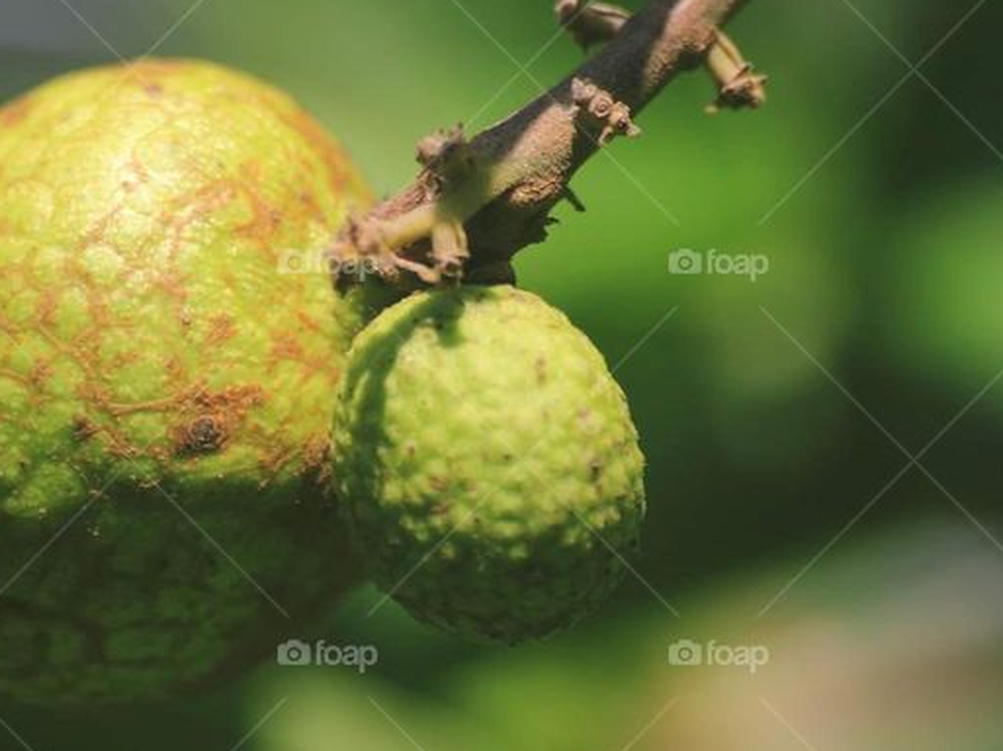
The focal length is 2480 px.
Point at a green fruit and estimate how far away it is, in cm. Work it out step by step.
Location: (96, 384)
Edges: (26, 695), (173, 61)
Size in the image = √((173 - 26)² + (695 - 61)²) = 651 px
Real size ≈ 2.3 cm
Depth = focal length · real size / size in the image = 2480 · 2.3 / 651 = 8.8 cm
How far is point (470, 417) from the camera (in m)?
0.079
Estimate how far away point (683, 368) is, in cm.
11.4
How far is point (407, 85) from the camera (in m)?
0.116
